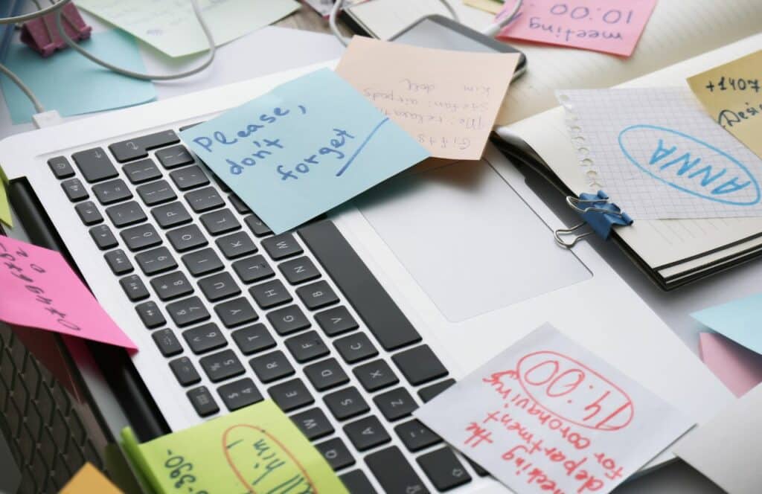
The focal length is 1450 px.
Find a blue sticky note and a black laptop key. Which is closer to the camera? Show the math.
Blue sticky note: at (302, 149), depth ≈ 73.4 cm
Black laptop key: at (359, 286), depth ≈ 66.8 cm
Comparison: 66.8 < 73.4
Closer to the camera: black laptop key
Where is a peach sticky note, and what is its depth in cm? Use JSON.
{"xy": [432, 91], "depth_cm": 77.6}
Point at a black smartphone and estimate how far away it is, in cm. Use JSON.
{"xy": [453, 39], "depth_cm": 81.9}
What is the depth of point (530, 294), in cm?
67.6
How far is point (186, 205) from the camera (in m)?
0.700
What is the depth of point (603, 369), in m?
0.640
